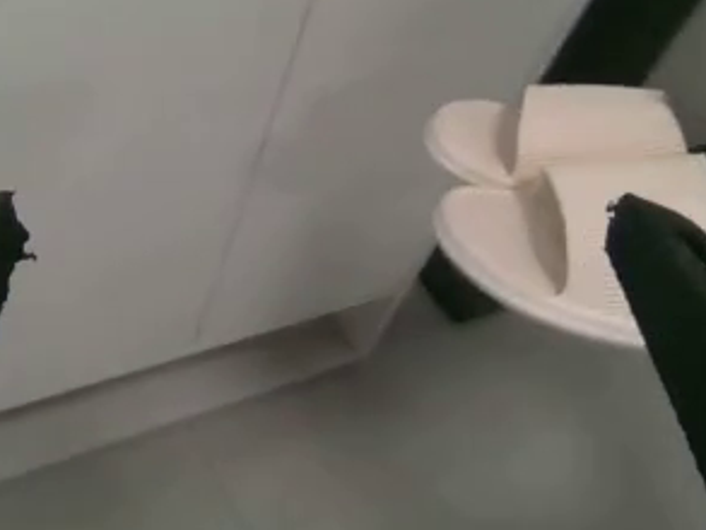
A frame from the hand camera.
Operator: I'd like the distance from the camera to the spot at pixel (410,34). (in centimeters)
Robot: 41.3 cm.
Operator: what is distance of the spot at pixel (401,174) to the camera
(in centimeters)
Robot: 51.9 cm.
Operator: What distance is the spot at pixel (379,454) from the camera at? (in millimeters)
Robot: 748 mm.
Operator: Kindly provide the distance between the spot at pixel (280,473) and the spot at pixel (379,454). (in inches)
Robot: 4.0 in.
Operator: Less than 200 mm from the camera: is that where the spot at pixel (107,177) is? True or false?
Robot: False.
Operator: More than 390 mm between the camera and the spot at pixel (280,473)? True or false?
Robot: True.
